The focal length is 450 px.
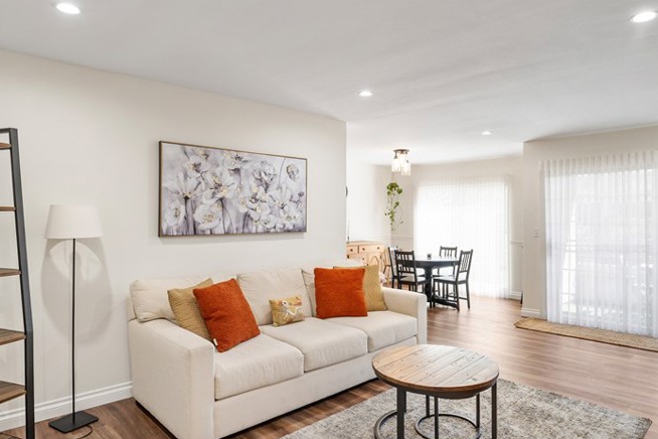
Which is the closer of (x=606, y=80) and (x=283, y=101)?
(x=606, y=80)

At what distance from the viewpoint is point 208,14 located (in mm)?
2396

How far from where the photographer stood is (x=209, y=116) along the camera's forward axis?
3.93 meters

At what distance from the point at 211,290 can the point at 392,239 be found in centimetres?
658

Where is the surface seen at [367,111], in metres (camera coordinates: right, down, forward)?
(0.40, -1.10, 4.54)

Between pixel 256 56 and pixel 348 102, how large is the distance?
1.36m

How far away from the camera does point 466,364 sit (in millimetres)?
2789

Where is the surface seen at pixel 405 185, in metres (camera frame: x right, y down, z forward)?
(1.60, -0.70, 9.20)

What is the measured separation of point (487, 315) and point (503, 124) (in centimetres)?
278

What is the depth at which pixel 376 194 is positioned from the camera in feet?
29.4

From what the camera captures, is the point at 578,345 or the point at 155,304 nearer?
the point at 155,304

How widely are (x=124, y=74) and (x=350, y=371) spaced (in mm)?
2888

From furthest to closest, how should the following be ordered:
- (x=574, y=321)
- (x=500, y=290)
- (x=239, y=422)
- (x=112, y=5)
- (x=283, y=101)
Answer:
(x=500, y=290), (x=574, y=321), (x=283, y=101), (x=239, y=422), (x=112, y=5)

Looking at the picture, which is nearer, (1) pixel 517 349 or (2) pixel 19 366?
(2) pixel 19 366

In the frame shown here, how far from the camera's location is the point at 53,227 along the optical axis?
2.90 m

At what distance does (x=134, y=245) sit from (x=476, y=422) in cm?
278

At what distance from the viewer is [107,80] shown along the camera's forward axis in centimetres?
338

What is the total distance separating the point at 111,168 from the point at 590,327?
5.69 meters

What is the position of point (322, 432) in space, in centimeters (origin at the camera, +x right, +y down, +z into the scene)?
(-4, 138, 293)

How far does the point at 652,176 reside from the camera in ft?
16.8

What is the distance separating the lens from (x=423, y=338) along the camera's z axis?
424 cm

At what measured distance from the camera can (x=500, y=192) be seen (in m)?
7.89

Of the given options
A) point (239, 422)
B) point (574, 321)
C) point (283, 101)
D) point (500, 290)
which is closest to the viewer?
point (239, 422)
